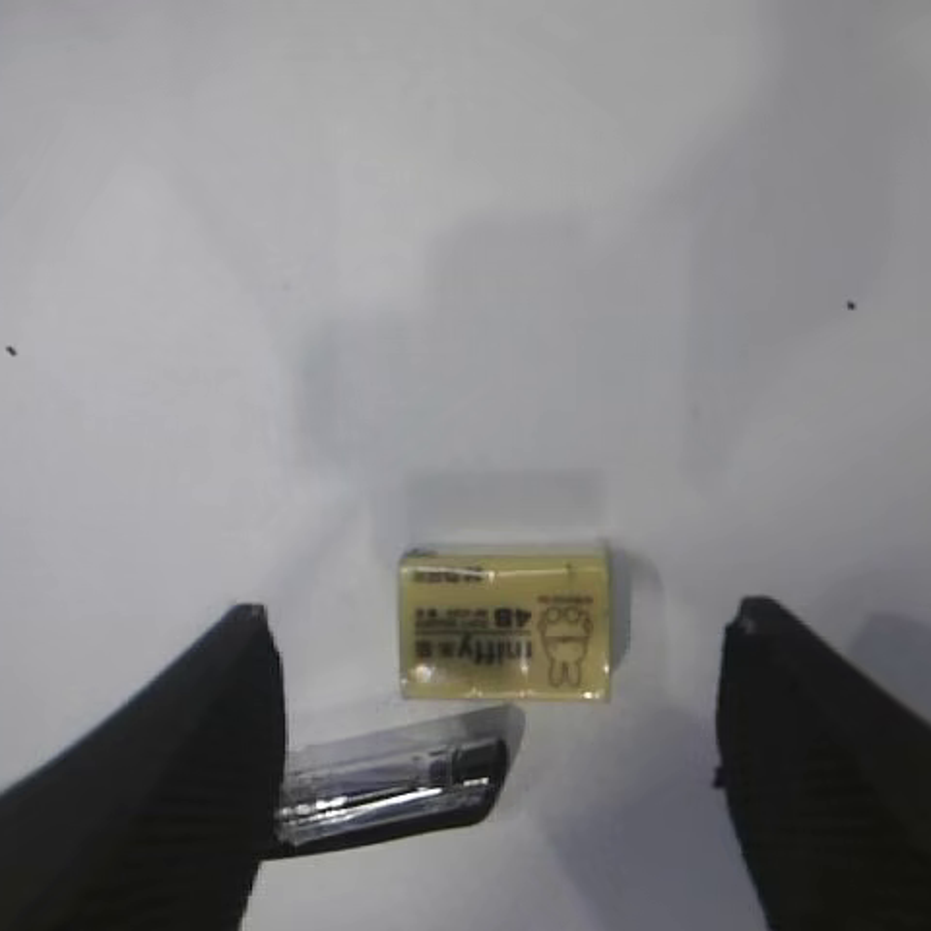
[INFO] distance, fingertips to the pale yellow eraser: 2 cm
